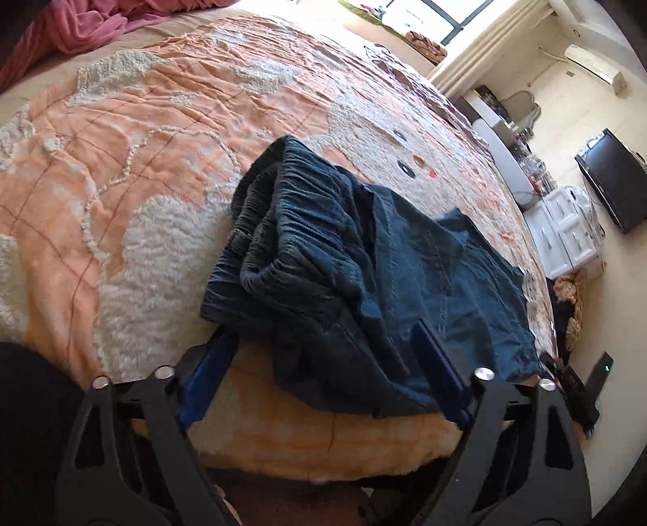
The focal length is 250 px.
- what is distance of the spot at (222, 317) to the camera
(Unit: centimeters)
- ~9 cm.
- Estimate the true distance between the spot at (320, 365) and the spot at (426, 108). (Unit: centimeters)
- ~88 cm.
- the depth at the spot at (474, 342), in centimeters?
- ~19 cm.
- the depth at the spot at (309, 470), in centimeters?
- ~11 cm.
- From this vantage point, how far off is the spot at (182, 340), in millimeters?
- ~101 mm.
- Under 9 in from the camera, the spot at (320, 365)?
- Yes.
